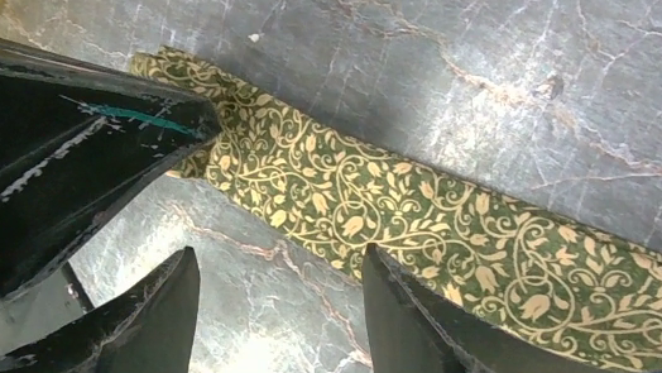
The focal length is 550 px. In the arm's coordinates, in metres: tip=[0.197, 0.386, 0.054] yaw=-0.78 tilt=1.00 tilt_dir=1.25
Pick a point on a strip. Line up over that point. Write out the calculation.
Strip: at (460, 235)
Going straight down, the gripper lands at: (342, 247)
Error right in the image ≈ 0.038 m
Error up in the image ≈ 0.005 m
Image right, in the arm's axes = (cos(yaw), sin(yaw)) = (cos(-0.78), sin(-0.78)) = (0.711, -0.703)
Image up, in the arm's axes = (-sin(yaw), cos(yaw)) = (0.703, 0.711)
Move = error right × image right + error up × image up = 0.038 × (0.711, -0.703) + 0.005 × (0.703, 0.711) = (0.031, -0.023) m
Goal = tip + move = (0.197, 0.386) + (0.031, -0.023) = (0.228, 0.363) m
Distance to move = √(0.031² + (-0.023)²) = 0.039 m
Lined up before the move (within 0.02 m)? 0.039 ≥ 0.02, so no
